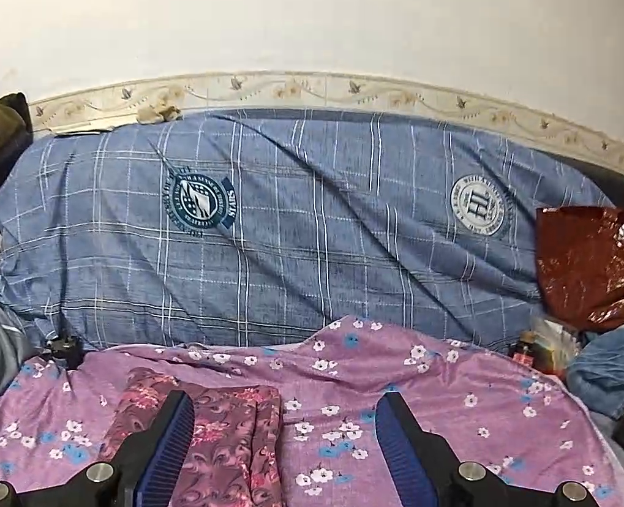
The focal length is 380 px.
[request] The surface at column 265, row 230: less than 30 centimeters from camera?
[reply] No
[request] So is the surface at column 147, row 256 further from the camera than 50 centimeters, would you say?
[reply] Yes
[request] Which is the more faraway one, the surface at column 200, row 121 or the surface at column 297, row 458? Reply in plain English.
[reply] I think the surface at column 200, row 121.
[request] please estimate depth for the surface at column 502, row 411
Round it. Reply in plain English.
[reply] The camera is 50 centimeters from the surface at column 502, row 411.
